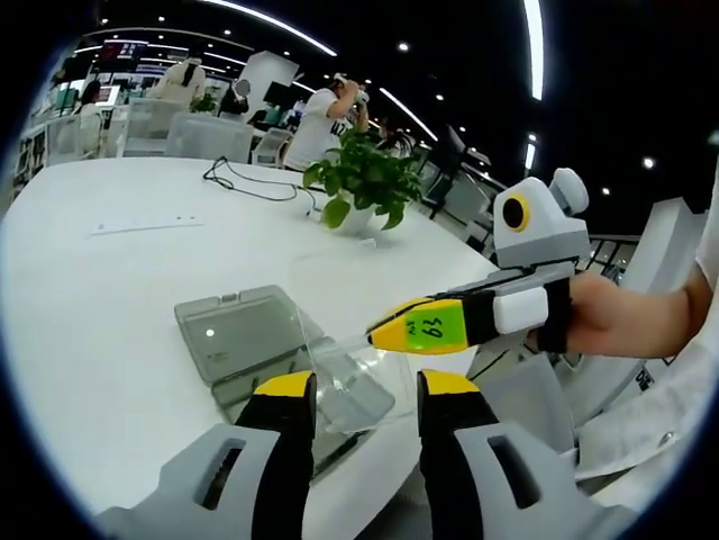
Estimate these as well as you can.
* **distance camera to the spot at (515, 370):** 30 cm
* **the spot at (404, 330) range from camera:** 11 cm
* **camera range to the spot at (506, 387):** 28 cm
